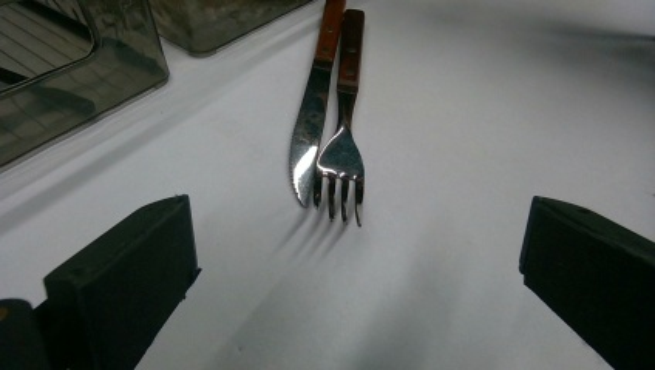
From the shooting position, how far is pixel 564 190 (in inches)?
7.00

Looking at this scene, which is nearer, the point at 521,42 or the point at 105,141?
the point at 105,141

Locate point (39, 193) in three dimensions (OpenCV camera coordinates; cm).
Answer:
(-12.5, 0.4, 14.4)

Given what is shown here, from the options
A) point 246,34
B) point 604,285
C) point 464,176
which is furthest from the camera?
point 246,34

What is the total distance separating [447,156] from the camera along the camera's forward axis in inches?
7.24

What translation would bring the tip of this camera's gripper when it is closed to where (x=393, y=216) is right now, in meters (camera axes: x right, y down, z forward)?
(0.021, 0.007, 0.042)

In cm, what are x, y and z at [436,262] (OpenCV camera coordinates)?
(4.6, 3.3, 14.3)

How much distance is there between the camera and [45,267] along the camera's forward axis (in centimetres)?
12.5

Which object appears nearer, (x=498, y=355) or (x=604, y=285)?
(x=604, y=285)

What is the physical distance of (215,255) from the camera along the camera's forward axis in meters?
0.135

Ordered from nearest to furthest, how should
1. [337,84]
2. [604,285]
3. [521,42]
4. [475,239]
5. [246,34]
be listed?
[604,285] < [475,239] < [337,84] < [246,34] < [521,42]

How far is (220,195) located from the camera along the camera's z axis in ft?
0.502

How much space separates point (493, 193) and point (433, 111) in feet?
0.212

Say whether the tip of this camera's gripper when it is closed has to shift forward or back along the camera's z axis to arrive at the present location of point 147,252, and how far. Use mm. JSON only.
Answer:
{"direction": "back", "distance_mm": 50}

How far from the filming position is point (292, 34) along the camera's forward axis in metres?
0.245

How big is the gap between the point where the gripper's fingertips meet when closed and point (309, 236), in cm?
3.9

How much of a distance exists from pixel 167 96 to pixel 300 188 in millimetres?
100

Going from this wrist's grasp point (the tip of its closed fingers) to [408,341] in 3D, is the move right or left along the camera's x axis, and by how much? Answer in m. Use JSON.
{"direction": "right", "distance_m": 0.020}

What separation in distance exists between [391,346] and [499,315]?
4.7cm

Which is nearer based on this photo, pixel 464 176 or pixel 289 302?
pixel 289 302

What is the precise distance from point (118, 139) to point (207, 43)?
0.086 metres

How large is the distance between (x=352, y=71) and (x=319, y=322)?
0.147 meters

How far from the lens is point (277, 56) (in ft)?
0.744

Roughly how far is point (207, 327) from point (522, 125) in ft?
0.680

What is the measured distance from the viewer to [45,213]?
0.138 metres

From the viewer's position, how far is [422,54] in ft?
0.814

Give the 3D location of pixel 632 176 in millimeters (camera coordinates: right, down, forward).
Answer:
(174, -5, 190)
